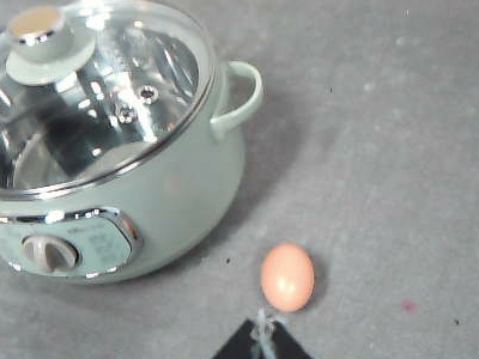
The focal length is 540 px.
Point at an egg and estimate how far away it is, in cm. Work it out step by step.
Pixel: (289, 278)
Edge pixels: (287, 243), (287, 312)
Apparent span = 312 - 243 = 69 px
Actual span ≈ 5.6 cm
Depth = focal length · actual span / apparent span = 540 · 5.6 / 69 = 43.8 cm
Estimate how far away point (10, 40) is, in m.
0.391
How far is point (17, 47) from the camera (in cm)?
39.1
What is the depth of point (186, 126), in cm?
38.9
